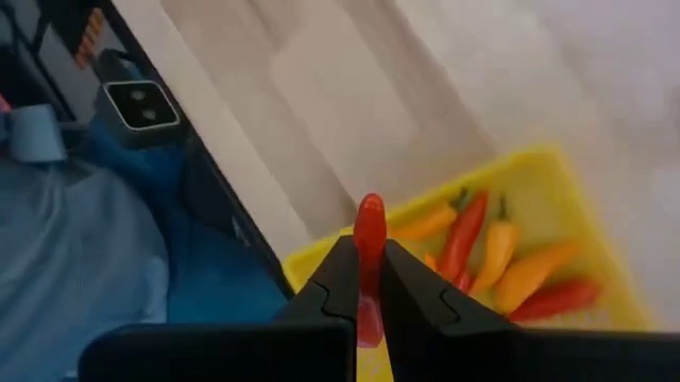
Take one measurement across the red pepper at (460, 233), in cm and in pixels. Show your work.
True size ≈ 1.5 cm
Edges: (450, 229), (475, 239)
Apparent size = sqrt((475 - 450)^2 + (239 - 229)^2) = 27 px
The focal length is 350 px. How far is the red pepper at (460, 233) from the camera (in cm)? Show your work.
Depth = focal length * true size / apparent size = 350 * 1.5 / 27 = 19.4 cm
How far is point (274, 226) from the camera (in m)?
0.276
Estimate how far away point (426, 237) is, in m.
0.207
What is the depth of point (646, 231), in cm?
16.1
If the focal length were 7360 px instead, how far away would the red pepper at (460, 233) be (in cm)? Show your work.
Depth = focal length * true size / apparent size = 7360 * 1.5 / 27 = 408.9 cm
